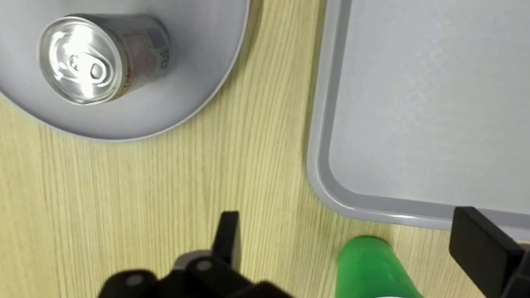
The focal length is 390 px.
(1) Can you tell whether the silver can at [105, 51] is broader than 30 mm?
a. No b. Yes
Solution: b. Yes
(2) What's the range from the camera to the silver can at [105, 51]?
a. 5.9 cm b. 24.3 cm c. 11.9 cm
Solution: b. 24.3 cm
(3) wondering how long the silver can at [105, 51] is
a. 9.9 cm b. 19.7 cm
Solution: a. 9.9 cm
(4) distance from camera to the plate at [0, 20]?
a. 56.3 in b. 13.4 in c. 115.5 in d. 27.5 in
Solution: b. 13.4 in
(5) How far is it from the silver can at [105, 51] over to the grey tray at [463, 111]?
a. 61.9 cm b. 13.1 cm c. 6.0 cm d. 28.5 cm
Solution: d. 28.5 cm
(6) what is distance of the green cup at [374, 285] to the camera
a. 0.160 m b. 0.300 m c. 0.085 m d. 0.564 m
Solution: b. 0.300 m
